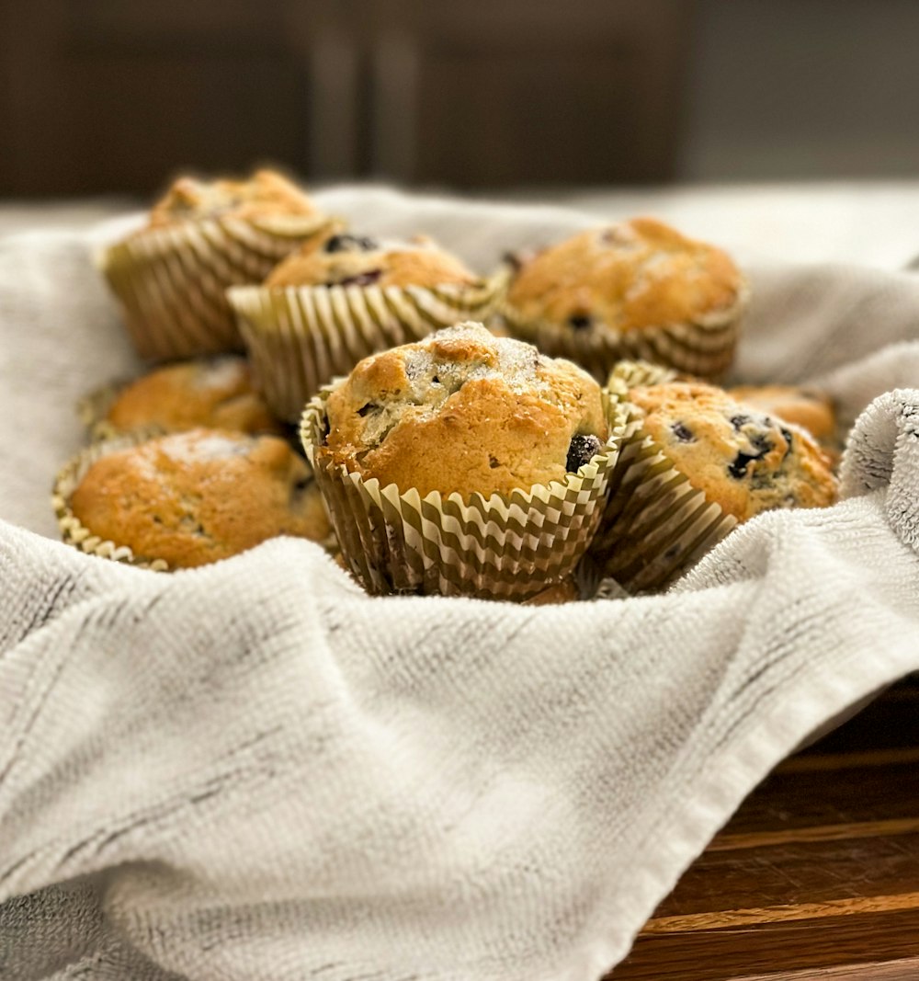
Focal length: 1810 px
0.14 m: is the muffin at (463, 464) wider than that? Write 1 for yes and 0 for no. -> 0
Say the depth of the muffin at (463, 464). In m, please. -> I'd say 0.414 m.
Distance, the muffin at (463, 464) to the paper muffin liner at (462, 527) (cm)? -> It comes to 1.5 cm.
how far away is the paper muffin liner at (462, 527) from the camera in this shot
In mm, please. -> I'd say 410 mm.
